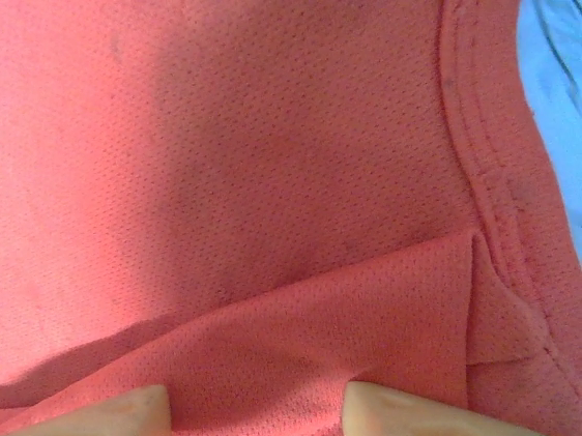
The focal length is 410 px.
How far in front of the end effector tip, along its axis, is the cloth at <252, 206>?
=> About 1.5 cm.
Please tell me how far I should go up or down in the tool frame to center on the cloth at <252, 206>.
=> Up 4.2 cm.
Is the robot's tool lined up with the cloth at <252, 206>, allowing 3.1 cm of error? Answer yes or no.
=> No.
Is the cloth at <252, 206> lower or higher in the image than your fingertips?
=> Higher.
